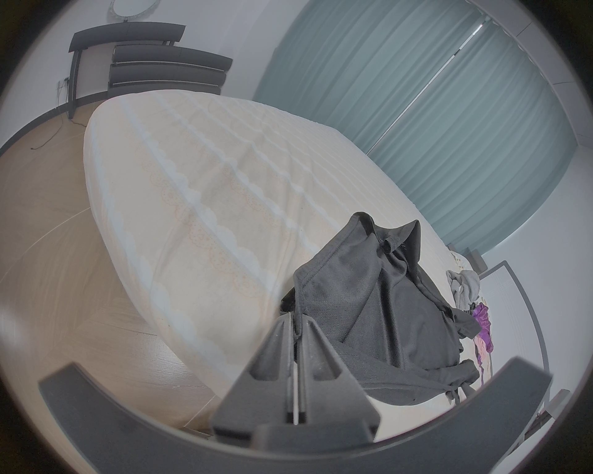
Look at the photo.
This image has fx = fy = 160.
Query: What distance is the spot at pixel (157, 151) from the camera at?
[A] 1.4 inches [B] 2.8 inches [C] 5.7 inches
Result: C
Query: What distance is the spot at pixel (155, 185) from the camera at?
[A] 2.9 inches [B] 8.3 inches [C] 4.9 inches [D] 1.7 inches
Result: C
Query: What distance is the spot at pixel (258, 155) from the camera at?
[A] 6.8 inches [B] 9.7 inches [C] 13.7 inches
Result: B
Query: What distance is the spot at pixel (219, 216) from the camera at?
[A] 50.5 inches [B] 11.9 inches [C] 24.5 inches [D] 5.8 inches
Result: D
